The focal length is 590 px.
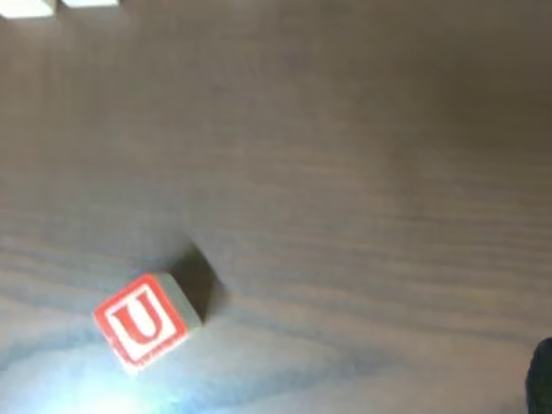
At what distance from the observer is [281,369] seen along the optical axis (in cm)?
26.2

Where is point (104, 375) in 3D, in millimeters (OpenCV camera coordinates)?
(-79, 77, 269)

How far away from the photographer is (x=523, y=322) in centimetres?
25.4

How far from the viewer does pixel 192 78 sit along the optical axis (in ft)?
0.917

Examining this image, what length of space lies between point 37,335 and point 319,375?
13.3cm

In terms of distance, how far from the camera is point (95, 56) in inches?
11.25

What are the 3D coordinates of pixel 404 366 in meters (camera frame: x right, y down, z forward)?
(0.054, 0.067, 0.257)

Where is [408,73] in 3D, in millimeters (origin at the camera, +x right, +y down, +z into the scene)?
(60, -61, 269)

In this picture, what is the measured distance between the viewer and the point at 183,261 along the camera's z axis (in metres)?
0.271

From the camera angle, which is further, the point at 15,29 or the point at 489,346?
the point at 15,29

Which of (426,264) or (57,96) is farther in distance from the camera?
(57,96)

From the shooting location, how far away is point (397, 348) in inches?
10.17

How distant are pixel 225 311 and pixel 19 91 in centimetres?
15.3

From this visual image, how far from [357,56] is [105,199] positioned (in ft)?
0.448

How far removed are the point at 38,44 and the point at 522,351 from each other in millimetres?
268

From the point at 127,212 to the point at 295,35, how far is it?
116 mm

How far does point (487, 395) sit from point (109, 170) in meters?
0.194

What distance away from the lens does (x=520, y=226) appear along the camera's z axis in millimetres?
258

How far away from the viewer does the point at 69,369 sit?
271 millimetres

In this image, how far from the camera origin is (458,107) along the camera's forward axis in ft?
0.872
